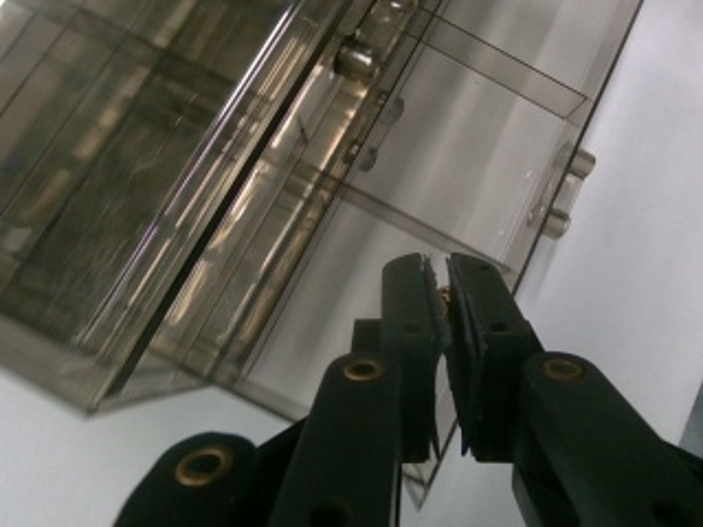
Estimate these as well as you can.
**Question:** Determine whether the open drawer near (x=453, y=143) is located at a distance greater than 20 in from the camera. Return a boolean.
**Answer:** False

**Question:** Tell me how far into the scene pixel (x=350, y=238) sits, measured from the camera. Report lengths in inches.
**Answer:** Somewhere near 8.2 in.

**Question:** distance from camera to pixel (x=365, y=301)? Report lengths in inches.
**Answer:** That's 8.0 in.

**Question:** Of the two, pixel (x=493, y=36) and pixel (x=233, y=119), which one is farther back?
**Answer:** Pixel (x=493, y=36), it's more distant.

